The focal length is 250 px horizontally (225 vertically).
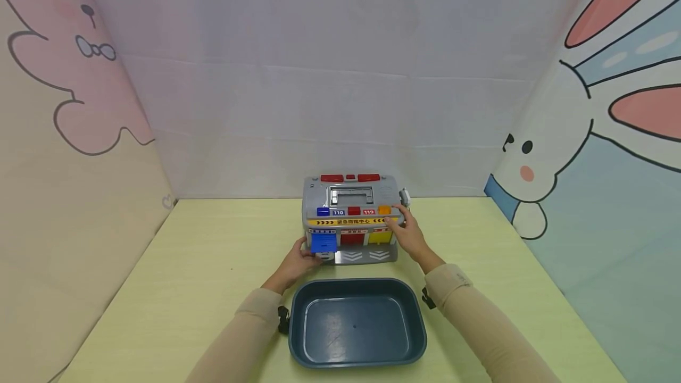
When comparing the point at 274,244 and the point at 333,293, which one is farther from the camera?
the point at 274,244

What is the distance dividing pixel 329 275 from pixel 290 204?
0.29 meters

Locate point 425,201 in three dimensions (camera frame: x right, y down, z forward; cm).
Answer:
(28.1, 3.6, 85.3)

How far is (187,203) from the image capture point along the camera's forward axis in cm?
75.9

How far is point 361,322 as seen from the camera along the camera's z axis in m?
0.51

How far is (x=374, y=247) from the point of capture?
64.0 cm

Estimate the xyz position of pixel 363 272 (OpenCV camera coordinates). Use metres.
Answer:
(0.051, 0.215, 0.605)

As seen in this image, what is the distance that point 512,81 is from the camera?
62.9 cm

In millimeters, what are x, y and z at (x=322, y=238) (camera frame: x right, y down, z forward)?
(-41, 114, 549)

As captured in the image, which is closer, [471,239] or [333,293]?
[333,293]

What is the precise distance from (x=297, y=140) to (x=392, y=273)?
0.45 m

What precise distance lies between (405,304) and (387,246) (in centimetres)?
15.8

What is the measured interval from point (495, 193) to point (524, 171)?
12.9 cm

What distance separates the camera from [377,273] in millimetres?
601

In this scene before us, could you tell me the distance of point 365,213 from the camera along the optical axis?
582 millimetres

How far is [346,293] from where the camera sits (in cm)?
53.2

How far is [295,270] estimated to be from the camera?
521mm

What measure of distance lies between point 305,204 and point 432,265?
12.08 inches

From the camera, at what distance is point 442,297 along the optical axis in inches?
17.34

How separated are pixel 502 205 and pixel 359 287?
532 millimetres
